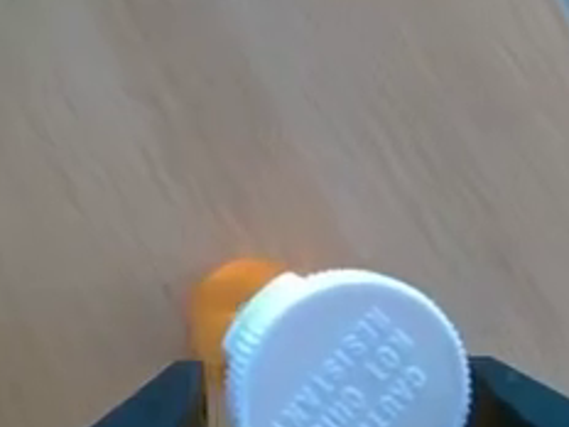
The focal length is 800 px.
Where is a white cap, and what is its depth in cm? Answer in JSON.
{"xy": [349, 391], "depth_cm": 8.7}
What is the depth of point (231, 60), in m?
0.14
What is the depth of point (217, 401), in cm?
14.2
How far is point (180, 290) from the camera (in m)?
0.14
